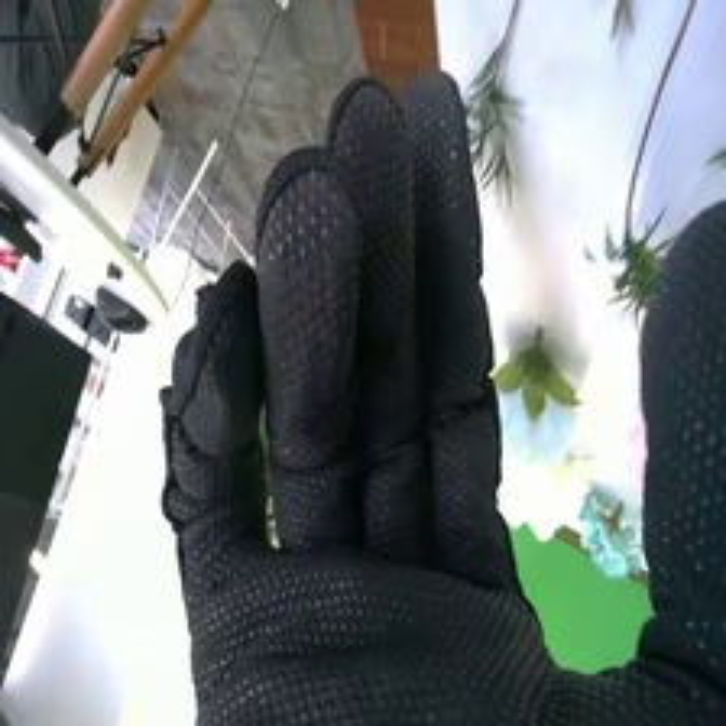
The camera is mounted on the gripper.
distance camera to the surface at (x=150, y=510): 2.69 m
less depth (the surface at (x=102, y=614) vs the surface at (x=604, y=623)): the surface at (x=604, y=623)
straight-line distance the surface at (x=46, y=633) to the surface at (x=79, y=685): 0.41 m
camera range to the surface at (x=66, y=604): 2.68 m
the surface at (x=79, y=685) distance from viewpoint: 2.52 m
